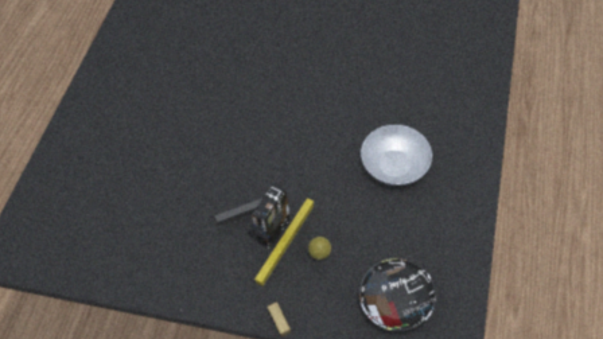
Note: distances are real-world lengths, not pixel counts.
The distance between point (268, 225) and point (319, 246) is 9.7 cm.
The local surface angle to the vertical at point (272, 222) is 0 deg.
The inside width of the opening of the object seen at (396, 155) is 13.0 cm.
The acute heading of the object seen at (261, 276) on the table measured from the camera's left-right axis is 60 deg.
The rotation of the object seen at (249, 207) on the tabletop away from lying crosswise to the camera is 22 deg.
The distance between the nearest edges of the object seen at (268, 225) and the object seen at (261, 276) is 1.3 cm.
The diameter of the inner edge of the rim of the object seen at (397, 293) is 12.4 cm.
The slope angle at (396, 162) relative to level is 0 deg.
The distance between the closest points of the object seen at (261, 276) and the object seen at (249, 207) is 5.5 cm.
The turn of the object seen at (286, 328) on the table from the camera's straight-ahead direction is 22 deg.
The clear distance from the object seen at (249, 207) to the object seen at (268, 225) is 2.0 cm.
